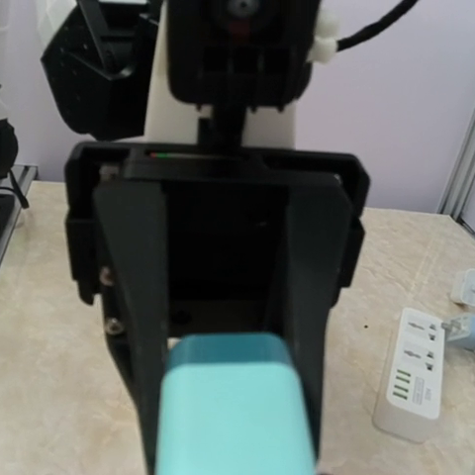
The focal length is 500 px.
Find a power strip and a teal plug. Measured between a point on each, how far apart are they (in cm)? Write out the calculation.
Power strip: at (416, 376), depth ≈ 42.7 cm
Teal plug: at (235, 406), depth ≈ 8.5 cm
Gap across the image ≈ 19.2 cm
Depth gap = 42.7 - 8.5 = 34.2 cm
Straight-line distance = √(gap across the image² + depth gap²) = √(19.2² + 34.2²) = 39.2 cm
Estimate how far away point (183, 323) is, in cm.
17.7
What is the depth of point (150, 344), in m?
0.115
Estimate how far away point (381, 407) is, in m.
0.405
